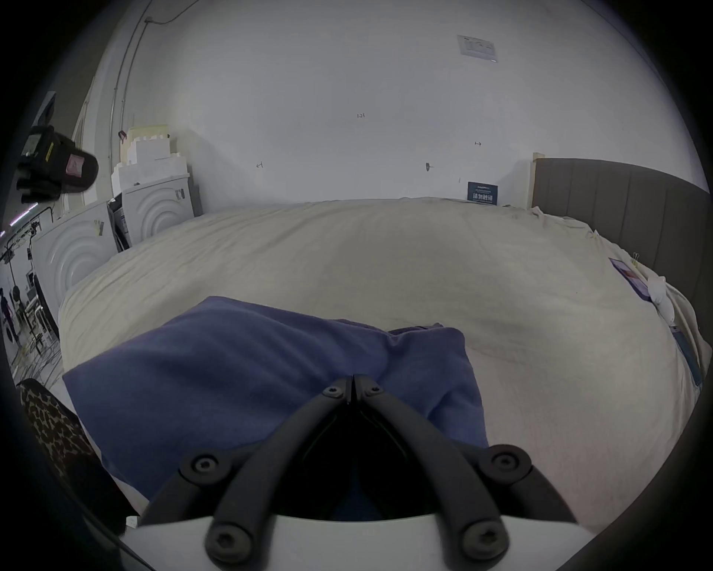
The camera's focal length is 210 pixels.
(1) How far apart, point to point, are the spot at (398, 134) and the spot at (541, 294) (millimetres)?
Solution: 1039 mm or so.
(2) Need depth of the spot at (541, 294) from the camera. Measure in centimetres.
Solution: That's 19.5 cm.
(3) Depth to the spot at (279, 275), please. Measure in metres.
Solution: Estimated at 0.267 m.
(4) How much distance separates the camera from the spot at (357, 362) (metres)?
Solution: Depth: 0.127 m.
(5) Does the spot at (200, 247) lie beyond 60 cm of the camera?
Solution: no
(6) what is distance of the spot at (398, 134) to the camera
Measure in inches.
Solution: The camera is 34.7 in from the spot at (398, 134).
